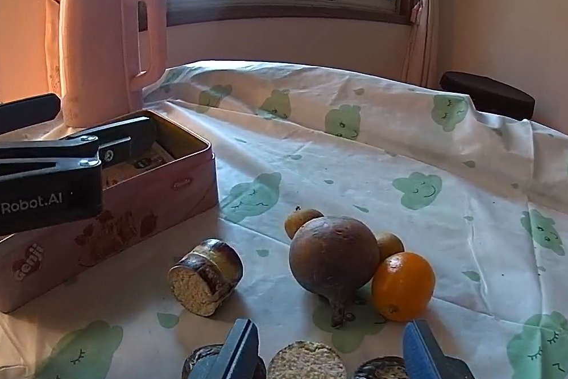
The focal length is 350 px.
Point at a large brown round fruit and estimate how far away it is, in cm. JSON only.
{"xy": [334, 263], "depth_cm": 17.3}
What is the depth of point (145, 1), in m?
0.338
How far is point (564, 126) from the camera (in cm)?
183.6
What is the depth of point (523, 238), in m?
0.258
